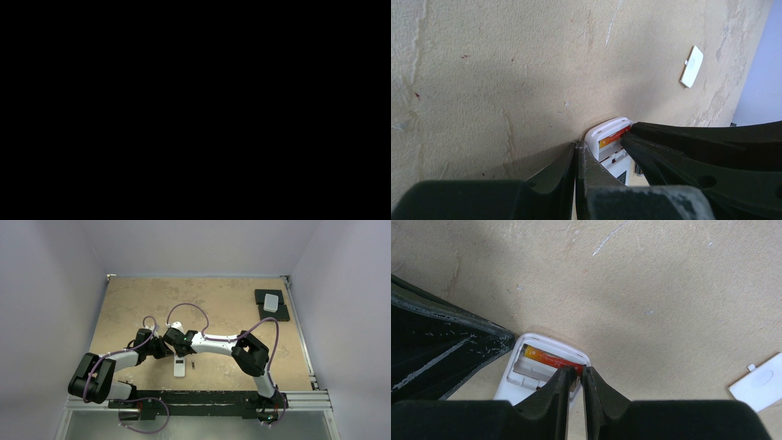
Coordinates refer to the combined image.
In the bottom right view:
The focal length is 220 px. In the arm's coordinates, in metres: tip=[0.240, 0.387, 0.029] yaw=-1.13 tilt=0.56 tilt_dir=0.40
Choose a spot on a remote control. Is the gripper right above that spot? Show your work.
Remote control: at (514, 383)
Going straight down, the gripper lands at: (576, 365)
Gap right in the image ≈ -0.042 m
Gap up in the image ≈ -0.010 m
Image right, in the arm's axes = (cos(yaw), sin(yaw)) = (cos(-1.13), sin(-1.13)) = (0.427, -0.904)
Image up, in the arm's axes = (-sin(yaw), cos(yaw)) = (0.904, 0.427)
Move = gap right × image right + gap up × image up = -0.042 × (0.427, -0.904) + (-0.010) × (0.904, 0.427) = (-0.027, 0.034) m
Goal = tip + move = (0.240, 0.387) + (-0.027, 0.034) = (0.213, 0.421) m
Distance to move = √((-0.027)² + 0.034²) = 0.043 m
Lined up (within 0.02 m)? 0.043 ≥ 0.02, so no
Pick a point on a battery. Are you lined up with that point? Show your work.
Battery: at (550, 357)
Going straight down, the gripper lands at: (576, 365)
Gap right in the image ≈ -0.018 m
Gap up in the image ≈ 0.006 m
Image right, in the arm's axes = (cos(yaw), sin(yaw)) = (cos(-1.13), sin(-1.13)) = (0.427, -0.904)
Image up, in the arm's axes = (-sin(yaw), cos(yaw)) = (0.904, 0.427)
Move = gap right × image right + gap up × image up = -0.018 × (0.427, -0.904) + 0.006 × (0.904, 0.427) = (-0.002, 0.019) m
Goal = tip + move = (0.240, 0.387) + (-0.002, 0.019) = (0.238, 0.406) m
Distance to move = √((-0.002)² + 0.019²) = 0.019 m
Lined up (within 0.02 m)? 0.019 < 0.02, so yes
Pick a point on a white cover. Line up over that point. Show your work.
White cover: at (764, 382)
Going straight down, the gripper lands at: (576, 365)
Gap right in the image ≈ 0.149 m
Gap up in the image ≈ -0.020 m
Image right, in the arm's axes = (cos(yaw), sin(yaw)) = (cos(-1.13), sin(-1.13)) = (0.427, -0.904)
Image up, in the arm's axes = (-sin(yaw), cos(yaw)) = (0.904, 0.427)
Move = gap right × image right + gap up × image up = 0.149 × (0.427, -0.904) + (-0.020) × (0.904, 0.427) = (0.046, -0.143) m
Goal = tip + move = (0.240, 0.387) + (0.046, -0.143) = (0.286, 0.244) m
Distance to move = √(0.046² + (-0.143)²) = 0.150 m
Already lined up (within 0.02 m)? 0.150 ≥ 0.02, so no
